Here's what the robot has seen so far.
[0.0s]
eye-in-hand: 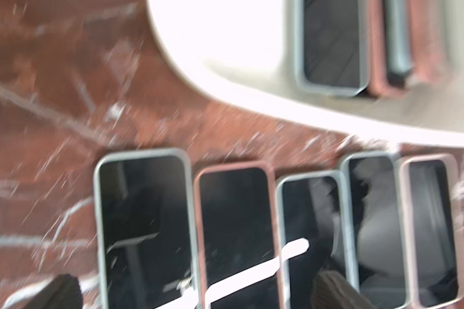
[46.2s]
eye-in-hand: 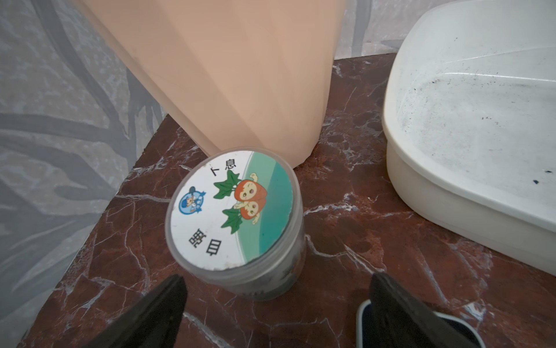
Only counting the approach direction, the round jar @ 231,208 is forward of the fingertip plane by 1.2 inches.
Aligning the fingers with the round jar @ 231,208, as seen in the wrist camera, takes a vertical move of 0.8 inches up.
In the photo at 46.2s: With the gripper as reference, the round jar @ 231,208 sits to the left.
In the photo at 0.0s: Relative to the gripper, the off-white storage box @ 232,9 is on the right.
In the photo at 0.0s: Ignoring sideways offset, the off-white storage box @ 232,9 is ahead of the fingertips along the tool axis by 8.5 inches.
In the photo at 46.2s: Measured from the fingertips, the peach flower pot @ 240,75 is 4.3 inches away.
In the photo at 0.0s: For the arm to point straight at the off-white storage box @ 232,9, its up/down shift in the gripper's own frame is 2.5 inches up.
